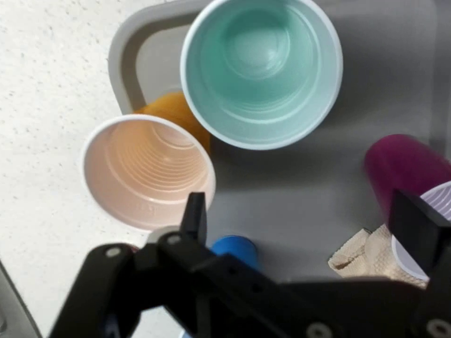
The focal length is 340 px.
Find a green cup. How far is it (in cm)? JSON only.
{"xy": [262, 57], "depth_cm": 30.3}
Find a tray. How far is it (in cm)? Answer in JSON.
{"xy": [294, 198], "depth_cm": 37.0}
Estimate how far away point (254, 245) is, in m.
0.403
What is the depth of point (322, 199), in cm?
36.8
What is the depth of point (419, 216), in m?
0.136
